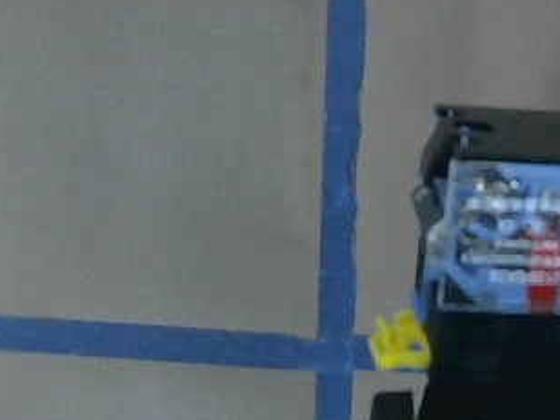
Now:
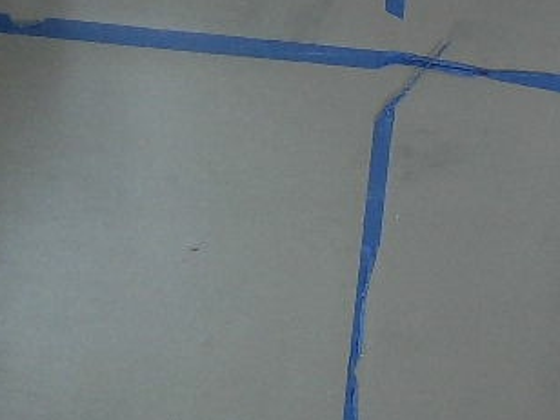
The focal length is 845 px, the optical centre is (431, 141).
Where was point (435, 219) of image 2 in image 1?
out of view
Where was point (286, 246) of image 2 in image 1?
out of view
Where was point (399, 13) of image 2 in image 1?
out of view
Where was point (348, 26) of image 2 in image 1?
out of view
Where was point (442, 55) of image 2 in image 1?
out of view
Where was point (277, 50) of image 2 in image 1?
out of view
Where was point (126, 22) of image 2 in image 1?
out of view
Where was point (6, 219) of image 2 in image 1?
out of view
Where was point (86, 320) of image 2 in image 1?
out of view
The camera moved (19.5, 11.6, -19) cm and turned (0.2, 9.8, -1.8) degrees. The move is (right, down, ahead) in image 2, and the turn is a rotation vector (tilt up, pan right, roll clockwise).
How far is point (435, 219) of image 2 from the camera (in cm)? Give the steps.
In image 1: out of view, so can't triangulate
Estimated depth ≈ 45.8 cm
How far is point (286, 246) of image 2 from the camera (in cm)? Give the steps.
In image 1: out of view, so can't triangulate
Estimated depth ≈ 44.9 cm
